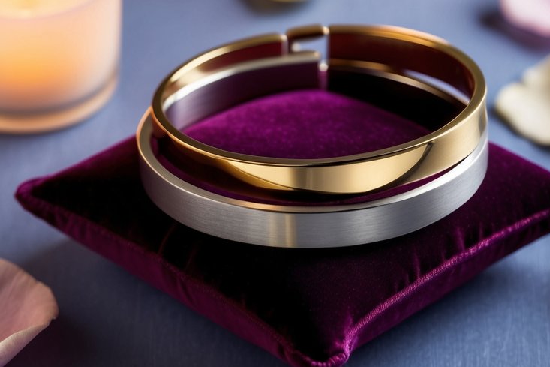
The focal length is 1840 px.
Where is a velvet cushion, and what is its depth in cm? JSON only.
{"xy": [300, 281], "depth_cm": 33.9}
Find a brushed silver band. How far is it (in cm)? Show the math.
Pixel: (309, 214)
Edge pixels: (151, 197), (460, 206)
Size in the image = √((460 - 151)² + (206 - 197)²) = 309 px
Physical size ≈ 5.8 cm
Depth = focal length · physical size / size in the image = 1840 · 5.8 / 309 = 34.5 cm
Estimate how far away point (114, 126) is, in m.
0.411
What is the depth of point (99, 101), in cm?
41.5
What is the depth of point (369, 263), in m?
0.343
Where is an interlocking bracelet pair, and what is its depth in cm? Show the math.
Pixel: (323, 181)
Edge pixels: (142, 157), (485, 121)
Size in the image = √((485 - 142)² + (157 - 121)²) = 345 px
Physical size ≈ 6.5 cm
Depth = focal length · physical size / size in the image = 1840 · 6.5 / 345 = 34.7 cm
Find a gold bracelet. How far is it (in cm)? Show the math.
Pixel: (326, 70)
Edge pixels: (153, 103), (485, 103)
Size in the image = 485 - 153 = 332 px
Physical size ≈ 6.8 cm
Depth = focal length · physical size / size in the image = 1840 · 6.8 / 332 = 37.7 cm
